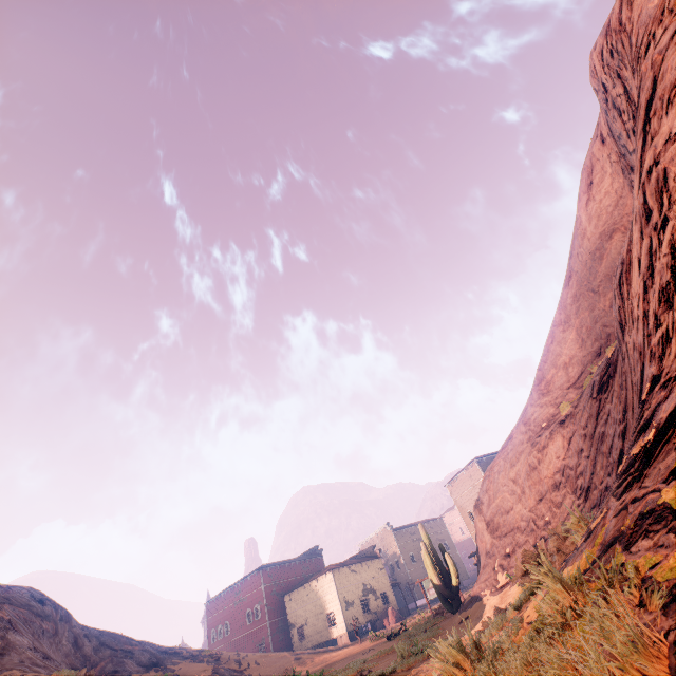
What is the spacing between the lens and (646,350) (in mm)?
4586

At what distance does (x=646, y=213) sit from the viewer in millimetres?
4426

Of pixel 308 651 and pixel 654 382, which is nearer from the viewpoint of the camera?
pixel 654 382

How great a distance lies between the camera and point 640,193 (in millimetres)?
4609

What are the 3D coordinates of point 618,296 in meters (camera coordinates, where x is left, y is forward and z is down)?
(-5.18, 6.24, -0.77)

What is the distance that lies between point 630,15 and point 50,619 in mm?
37242

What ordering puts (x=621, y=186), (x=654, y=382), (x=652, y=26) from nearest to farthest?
(x=654, y=382) → (x=652, y=26) → (x=621, y=186)

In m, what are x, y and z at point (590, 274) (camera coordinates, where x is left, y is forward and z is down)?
(-10.49, 14.02, -2.65)

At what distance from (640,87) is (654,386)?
461 cm

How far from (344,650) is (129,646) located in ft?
54.3

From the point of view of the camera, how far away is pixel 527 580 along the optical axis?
518 cm

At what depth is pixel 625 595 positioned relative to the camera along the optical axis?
5.93 ft

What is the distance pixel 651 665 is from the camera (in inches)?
53.7

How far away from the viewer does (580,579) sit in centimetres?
251

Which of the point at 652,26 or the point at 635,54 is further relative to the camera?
the point at 635,54

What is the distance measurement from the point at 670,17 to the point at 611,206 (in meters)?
9.65

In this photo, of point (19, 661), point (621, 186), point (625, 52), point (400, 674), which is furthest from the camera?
point (19, 661)

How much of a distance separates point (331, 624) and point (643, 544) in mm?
49830

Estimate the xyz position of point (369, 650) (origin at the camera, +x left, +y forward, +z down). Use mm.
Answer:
(-1669, 18109, 16723)

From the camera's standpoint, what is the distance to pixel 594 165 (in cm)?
1324

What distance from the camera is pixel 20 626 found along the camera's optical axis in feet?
59.0

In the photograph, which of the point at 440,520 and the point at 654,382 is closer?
the point at 654,382

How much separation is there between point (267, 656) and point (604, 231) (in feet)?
133
